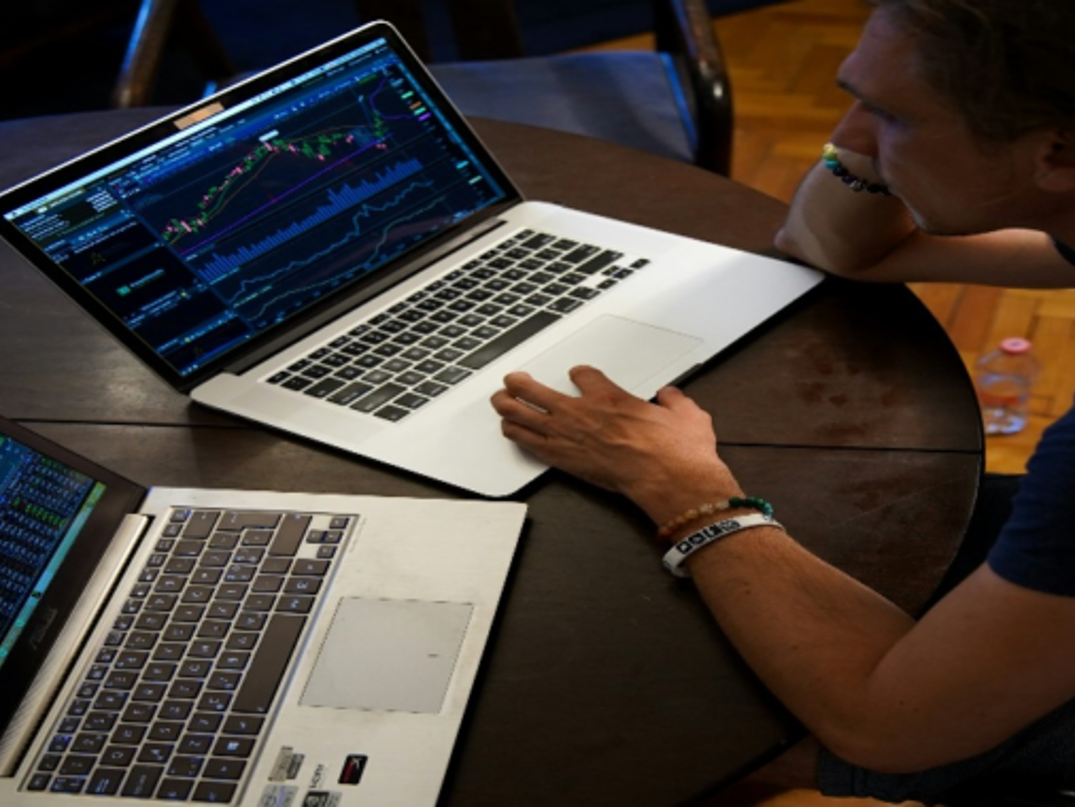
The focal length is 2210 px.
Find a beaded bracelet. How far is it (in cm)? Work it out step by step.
Position in the image: (714, 510)
Edge pixels: (657, 529), (770, 504)
Apparent size = sqrt((770 - 657)^2 + (529 - 504)^2) = 116 px
Real size ≈ 6.3 cm
Distance from the camera = focal length * real size / apparent size = 2210 * 6.3 / 116 = 120.0 cm
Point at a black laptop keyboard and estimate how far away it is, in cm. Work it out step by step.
Position in the image: (455, 323)
Edge pixels: (272, 383), (642, 260)
Apparent size = sqrt((642 - 272)^2 + (383 - 260)^2) = 390 px
Real size ≈ 24.6 cm
Distance from the camera = focal length * real size / apparent size = 2210 * 24.6 / 390 = 139.4 cm
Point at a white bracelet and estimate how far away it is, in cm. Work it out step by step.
Position in the image: (710, 538)
Edge pixels: (663, 561), (770, 517)
Apparent size = sqrt((770 - 663)^2 + (561 - 517)^2) = 116 px
Real size ≈ 6.2 cm
Distance from the camera = focal length * real size / apparent size = 2210 * 6.2 / 116 = 118.1 cm
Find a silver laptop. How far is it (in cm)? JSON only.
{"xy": [368, 266], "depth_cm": 143.8}
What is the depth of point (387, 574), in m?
1.20
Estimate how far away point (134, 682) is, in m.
1.15
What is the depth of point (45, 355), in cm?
142.7
